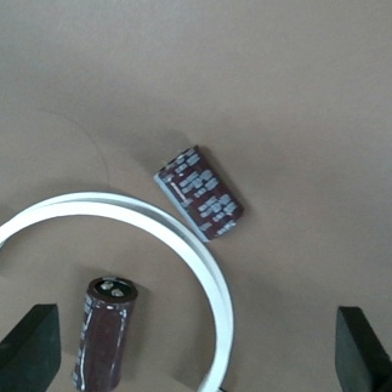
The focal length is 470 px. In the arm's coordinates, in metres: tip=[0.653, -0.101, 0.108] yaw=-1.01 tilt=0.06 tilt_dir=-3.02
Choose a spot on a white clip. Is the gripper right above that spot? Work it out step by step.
White clip: pixel (135, 220)
Spot straight below the gripper: (212, 245)
Error right in the picture ≈ -0.042 m
Error up in the picture ≈ 0.014 m
Picture right, in the arm's axes = (cos(yaw), sin(yaw)) = (cos(-1.01), sin(-1.01)) = (0.532, -0.847)
Picture up, in the arm's axes = (-sin(yaw), cos(yaw)) = (0.847, 0.532)
Move = error right × picture right + error up × picture up = -0.042 × (0.532, -0.847) + 0.014 × (0.847, 0.532) = (-0.010, 0.043) m
Goal = tip + move = (0.653, -0.101) + (-0.010, 0.043) = (0.643, -0.058) m
Length of the move = √((-0.010)² + 0.043²) = 0.044 m
Lined up (within 0.02 m)? 0.044 ≥ 0.02, so no
